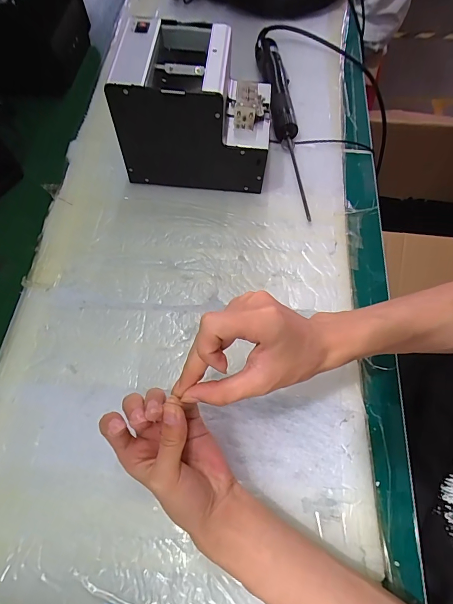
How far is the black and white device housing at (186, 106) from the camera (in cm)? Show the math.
Edge pixels: (186, 22), (186, 187)
Real span across the view ≈ 21.0 cm
Span in the image = 187 − 22 = 165 px
Focal length ≈ 360 px
Depth = focal length × real span ÷ span in the image = 360 × 21.0 ÷ 165 = 45.8 cm
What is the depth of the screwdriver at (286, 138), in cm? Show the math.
Edge pixels: (263, 36), (310, 223)
Real span across the view ≈ 28.6 cm
Span in the image = √((310 − 263)² + (223 − 36)²) = 193 px
Depth = focal length × real span ÷ span in the image = 360 × 28.6 ÷ 193 = 53.3 cm
